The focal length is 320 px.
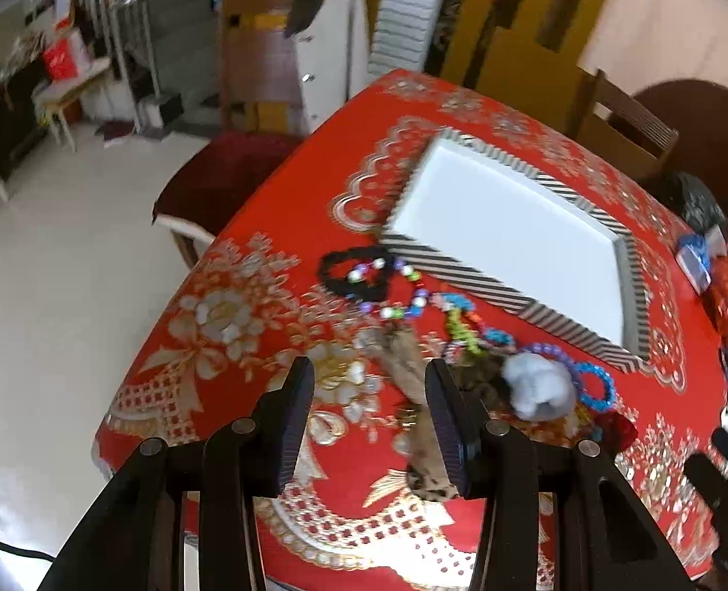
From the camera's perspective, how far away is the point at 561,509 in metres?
0.056

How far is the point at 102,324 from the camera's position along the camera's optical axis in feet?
2.999

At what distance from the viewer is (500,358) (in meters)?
0.251

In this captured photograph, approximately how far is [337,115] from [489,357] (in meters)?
0.394

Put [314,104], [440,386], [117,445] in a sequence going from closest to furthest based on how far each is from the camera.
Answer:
[440,386]
[117,445]
[314,104]

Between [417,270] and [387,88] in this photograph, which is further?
[387,88]

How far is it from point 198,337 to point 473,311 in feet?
0.796

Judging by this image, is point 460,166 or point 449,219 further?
point 460,166

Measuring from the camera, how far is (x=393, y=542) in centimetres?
18.1

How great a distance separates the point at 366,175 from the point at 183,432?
1.061ft

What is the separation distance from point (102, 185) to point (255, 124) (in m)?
0.967

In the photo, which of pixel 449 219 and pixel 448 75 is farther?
pixel 448 75

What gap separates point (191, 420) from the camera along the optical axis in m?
0.204

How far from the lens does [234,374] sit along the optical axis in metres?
0.228

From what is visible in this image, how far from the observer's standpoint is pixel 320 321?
260 millimetres

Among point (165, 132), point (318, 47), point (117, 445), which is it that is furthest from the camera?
point (165, 132)

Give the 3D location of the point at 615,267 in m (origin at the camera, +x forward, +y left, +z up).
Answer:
(0.354, -0.360, 0.039)

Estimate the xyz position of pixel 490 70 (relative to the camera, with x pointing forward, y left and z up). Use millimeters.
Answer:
(801, -415, 742)

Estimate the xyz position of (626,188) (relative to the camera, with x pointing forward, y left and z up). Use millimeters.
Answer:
(509, -592, 240)

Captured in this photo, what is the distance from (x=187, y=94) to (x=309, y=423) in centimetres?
237.9

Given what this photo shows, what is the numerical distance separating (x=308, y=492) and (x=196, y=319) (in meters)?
0.164

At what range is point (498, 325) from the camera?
0.919 ft

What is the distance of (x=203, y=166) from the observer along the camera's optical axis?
780 mm
